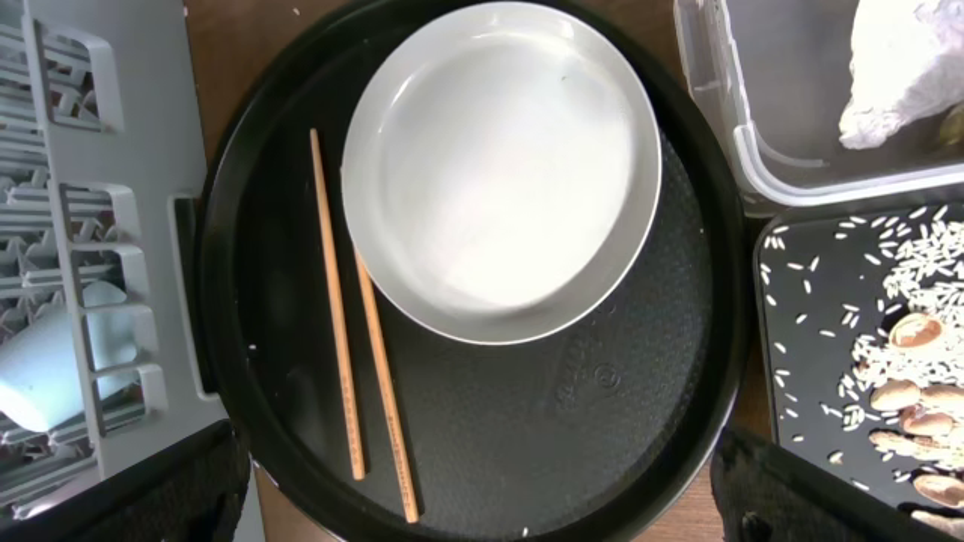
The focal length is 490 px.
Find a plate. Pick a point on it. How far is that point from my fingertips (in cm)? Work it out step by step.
Where the fingertips would meet: pixel (477, 449), depth: about 9.5 cm
Plate: pixel (505, 166), depth: about 29.0 cm
Ahead = object depth - fingertip depth = 29.0 - 9.5 = 19.5 cm
Right of the fingertips: about 1.6 cm
Down from the fingertips: about -9.6 cm
Total distance = sqrt(ahead^2 + right^2 + down^2) = sqrt(19.5^2 + 1.6^2 + (-9.6)^2) = 21.8 cm
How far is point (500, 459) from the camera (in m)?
0.306
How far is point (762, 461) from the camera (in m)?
0.078
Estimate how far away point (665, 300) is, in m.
0.264
